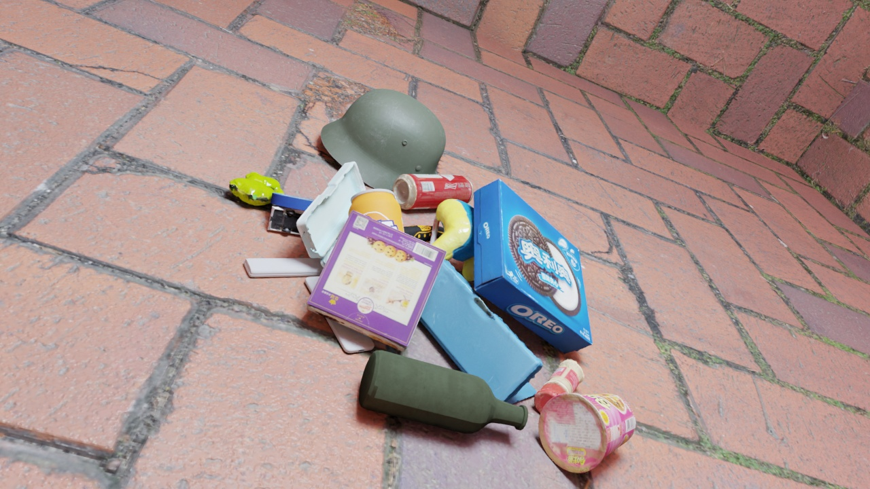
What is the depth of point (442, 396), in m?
0.72
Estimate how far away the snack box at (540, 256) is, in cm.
98.2
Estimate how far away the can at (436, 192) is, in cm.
121.8
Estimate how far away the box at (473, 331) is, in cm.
90.6
